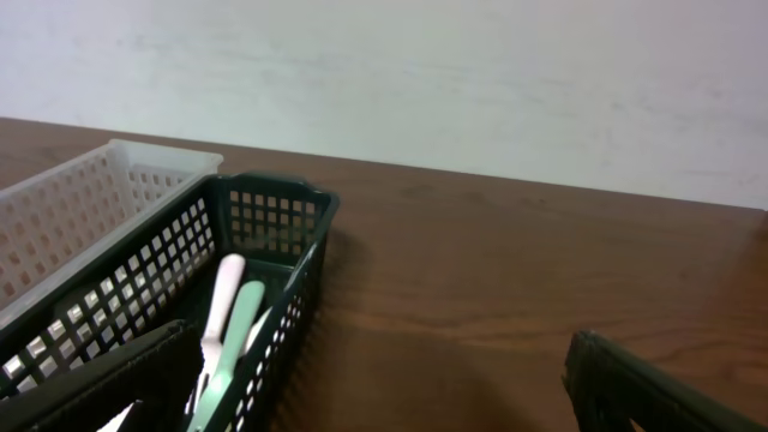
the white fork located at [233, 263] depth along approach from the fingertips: 9.9 inches
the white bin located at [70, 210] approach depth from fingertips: 9.9 inches
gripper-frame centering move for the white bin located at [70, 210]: 11.4 inches left, 2.9 inches down
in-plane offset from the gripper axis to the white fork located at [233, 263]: 5.7 inches left, 5.1 inches down
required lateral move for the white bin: left
